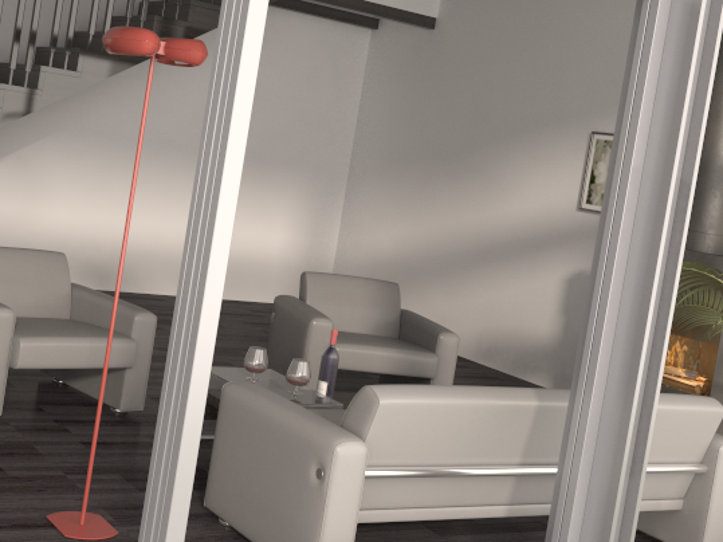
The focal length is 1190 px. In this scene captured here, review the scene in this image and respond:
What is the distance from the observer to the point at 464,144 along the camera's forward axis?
9.93 metres

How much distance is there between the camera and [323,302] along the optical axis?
24.4 feet

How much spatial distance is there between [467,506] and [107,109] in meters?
6.31

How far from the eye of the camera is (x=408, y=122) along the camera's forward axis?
1060 centimetres

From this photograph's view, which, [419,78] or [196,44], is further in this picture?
[419,78]

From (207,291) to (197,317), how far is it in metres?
0.07

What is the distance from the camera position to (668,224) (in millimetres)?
3986

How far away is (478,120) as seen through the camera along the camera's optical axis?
981 cm

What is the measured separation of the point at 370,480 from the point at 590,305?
98cm

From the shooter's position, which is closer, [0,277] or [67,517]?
[67,517]

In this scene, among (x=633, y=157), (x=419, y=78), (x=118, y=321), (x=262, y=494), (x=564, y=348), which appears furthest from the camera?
(x=419, y=78)

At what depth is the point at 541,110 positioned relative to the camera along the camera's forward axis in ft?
30.2

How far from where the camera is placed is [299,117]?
1092 centimetres

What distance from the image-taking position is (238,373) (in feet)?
18.9

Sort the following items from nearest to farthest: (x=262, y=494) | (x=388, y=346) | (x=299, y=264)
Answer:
(x=262, y=494)
(x=388, y=346)
(x=299, y=264)

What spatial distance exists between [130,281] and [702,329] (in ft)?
16.9

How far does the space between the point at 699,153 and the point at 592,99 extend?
494 centimetres

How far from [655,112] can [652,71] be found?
5.3 inches

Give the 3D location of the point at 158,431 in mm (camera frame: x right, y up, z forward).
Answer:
(-545, -429, 3205)

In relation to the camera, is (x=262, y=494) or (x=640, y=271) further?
(x=262, y=494)

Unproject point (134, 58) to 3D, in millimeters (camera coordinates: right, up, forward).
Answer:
(-1719, 1612, 8881)

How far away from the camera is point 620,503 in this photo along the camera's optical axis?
4076mm

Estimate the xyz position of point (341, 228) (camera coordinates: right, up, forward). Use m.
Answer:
(-0.19, 0.41, 11.34)
